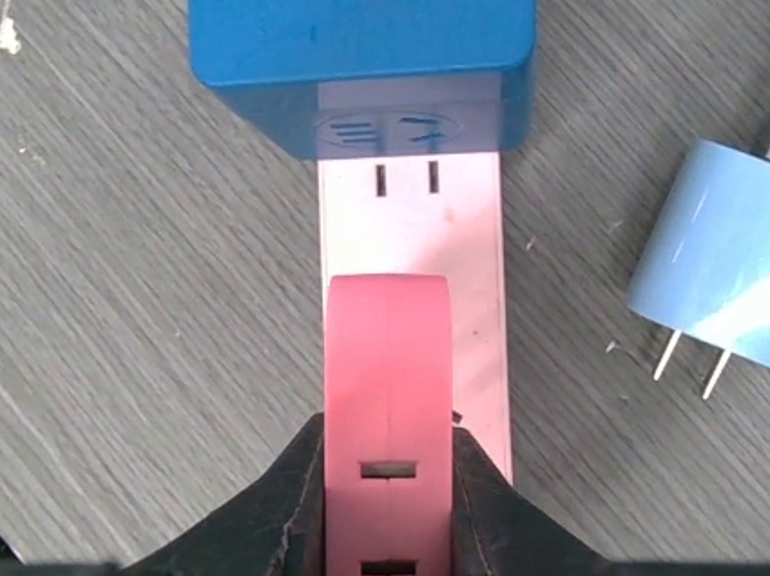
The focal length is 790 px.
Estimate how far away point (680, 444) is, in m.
0.21
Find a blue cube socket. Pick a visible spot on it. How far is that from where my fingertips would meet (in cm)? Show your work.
Where the fingertips would meet: at (390, 440), depth ≈ 14.9 cm
Blue cube socket: at (361, 13), depth ≈ 12.9 cm
Ahead = object depth − fingertip depth = 12.9 − 14.9 = -2.0 cm
Right of the fingertips ≈ -0.4 cm
Down from the fingertips ≈ -7.3 cm
Distance = √(ahead² + right² + down²) = √((-2.0)² + (-0.4)² + (-7.3)²) = 7.6 cm
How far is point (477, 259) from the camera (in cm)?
18.7
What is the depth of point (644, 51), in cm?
20.6
